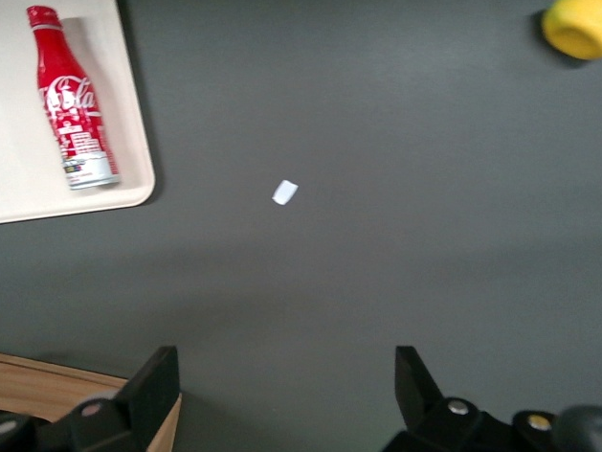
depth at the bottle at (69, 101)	15 inches
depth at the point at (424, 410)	4 inches
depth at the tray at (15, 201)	18 inches
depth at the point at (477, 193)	18 inches
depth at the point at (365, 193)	18 inches
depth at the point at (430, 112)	17 inches
